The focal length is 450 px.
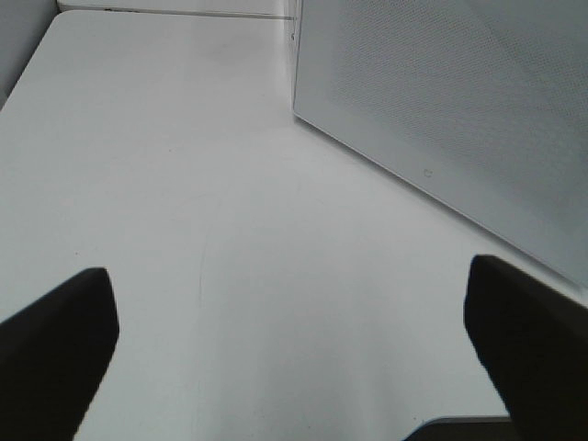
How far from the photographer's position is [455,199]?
1.442 ft

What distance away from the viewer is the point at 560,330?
0.09m

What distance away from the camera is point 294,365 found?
35.7cm

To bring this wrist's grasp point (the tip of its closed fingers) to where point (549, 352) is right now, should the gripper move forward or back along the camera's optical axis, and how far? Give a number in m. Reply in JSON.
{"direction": "back", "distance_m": 0.030}

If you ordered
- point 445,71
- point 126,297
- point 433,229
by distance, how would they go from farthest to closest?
1. point 433,229
2. point 126,297
3. point 445,71

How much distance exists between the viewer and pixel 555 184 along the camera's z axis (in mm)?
356

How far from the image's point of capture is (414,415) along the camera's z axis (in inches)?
13.33

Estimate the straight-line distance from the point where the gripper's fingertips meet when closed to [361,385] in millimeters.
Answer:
260

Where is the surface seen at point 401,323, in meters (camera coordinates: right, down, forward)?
(0.093, 0.104, 0.384)

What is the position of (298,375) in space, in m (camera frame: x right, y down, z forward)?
(0.005, 0.135, 0.352)

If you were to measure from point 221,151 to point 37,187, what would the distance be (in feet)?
0.61

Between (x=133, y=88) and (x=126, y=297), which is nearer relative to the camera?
(x=126, y=297)

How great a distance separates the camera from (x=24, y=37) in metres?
0.60

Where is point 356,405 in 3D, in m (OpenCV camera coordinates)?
(0.047, 0.153, 0.340)

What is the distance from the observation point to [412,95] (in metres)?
0.39

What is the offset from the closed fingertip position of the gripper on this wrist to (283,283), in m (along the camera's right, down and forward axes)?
(-0.008, 0.042, 0.281)

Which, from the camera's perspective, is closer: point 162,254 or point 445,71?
point 445,71

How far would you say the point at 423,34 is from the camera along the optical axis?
34.3 centimetres

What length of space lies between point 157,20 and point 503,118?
0.52 metres

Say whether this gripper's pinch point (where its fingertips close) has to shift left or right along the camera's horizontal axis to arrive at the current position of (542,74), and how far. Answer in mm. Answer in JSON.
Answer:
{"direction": "right", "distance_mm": 170}

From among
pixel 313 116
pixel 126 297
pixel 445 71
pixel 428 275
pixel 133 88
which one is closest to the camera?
pixel 445 71

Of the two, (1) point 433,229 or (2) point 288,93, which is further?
(2) point 288,93

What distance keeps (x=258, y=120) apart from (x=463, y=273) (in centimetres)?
28.2

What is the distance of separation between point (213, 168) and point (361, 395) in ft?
0.88

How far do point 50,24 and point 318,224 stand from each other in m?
0.51

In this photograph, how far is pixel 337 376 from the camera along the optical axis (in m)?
0.35

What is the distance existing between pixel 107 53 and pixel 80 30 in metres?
0.07
